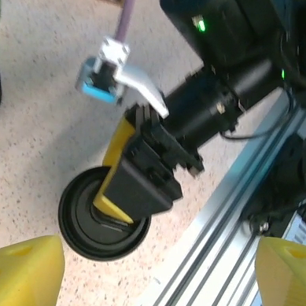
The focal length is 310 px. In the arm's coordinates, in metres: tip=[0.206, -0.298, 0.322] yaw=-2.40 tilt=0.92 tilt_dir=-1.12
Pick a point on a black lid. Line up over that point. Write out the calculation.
Black lid: at (88, 230)
Going straight down, the gripper lands at: (68, 262)
Gap right in the image ≈ 0.004 m
Gap up in the image ≈ 0.026 m
Image right, in the arm's axes = (cos(yaw), sin(yaw)) = (cos(-2.40), sin(-2.40)) = (-0.737, -0.675)
Image up, in the arm's axes = (-sin(yaw), cos(yaw)) = (0.675, -0.737)
Move = gap right · image right + gap up · image up = 0.004 · (-0.737, -0.675) + 0.026 · (0.675, -0.737) = (0.015, -0.022) m
Goal = tip + move = (0.206, -0.298) + (0.015, -0.022) = (0.221, -0.320) m
Distance to move = √(0.015² + (-0.022)²) = 0.027 m
Lined up before moving (within 0.02 m)? 0.027 ≥ 0.02, so no
